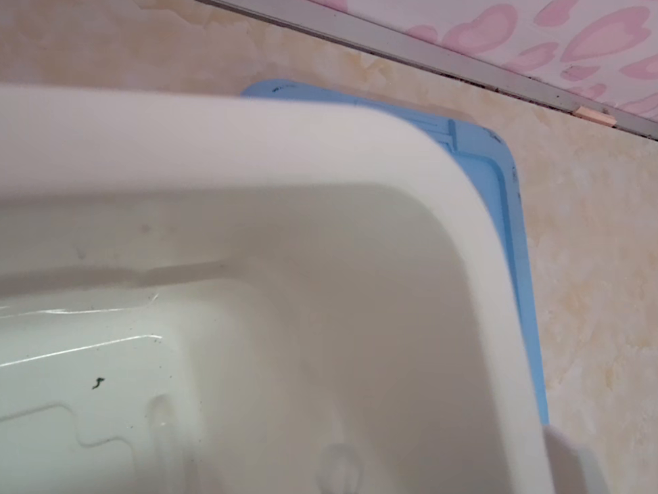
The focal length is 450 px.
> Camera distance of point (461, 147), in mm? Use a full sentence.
From where the picture was taken, point (461, 147) is about 332 millimeters away.
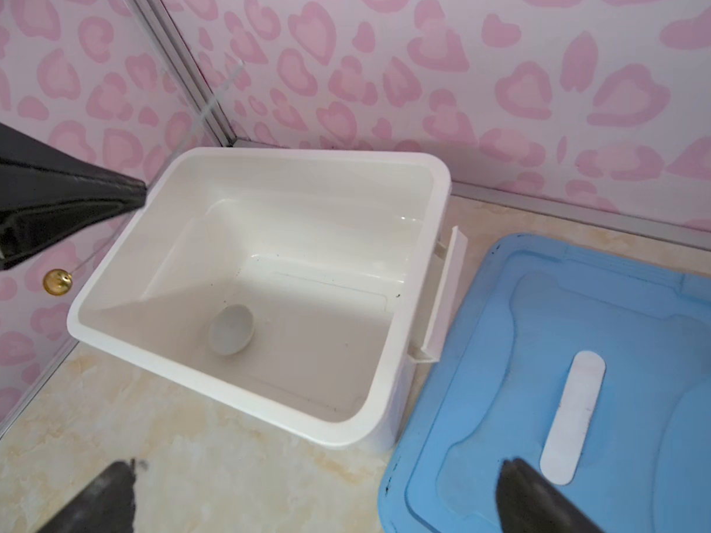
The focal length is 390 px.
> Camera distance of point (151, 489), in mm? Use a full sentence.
From where the picture was taken, point (151, 489) is about 425 millimeters away.
